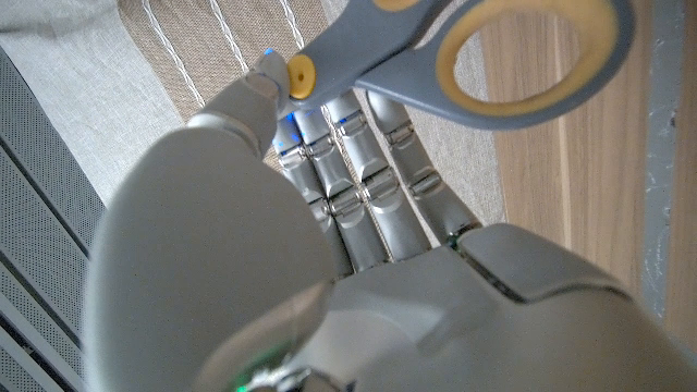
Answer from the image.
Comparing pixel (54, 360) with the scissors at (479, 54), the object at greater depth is pixel (54, 360).
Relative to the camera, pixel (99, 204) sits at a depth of 1139 mm.
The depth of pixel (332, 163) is 114 mm.
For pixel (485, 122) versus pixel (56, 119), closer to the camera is pixel (485, 122).
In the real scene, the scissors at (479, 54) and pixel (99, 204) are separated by 1573 mm, point to point.
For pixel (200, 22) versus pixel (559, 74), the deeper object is pixel (200, 22).
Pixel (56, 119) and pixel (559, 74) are 849 mm apart.
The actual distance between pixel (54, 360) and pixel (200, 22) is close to 1246 mm.
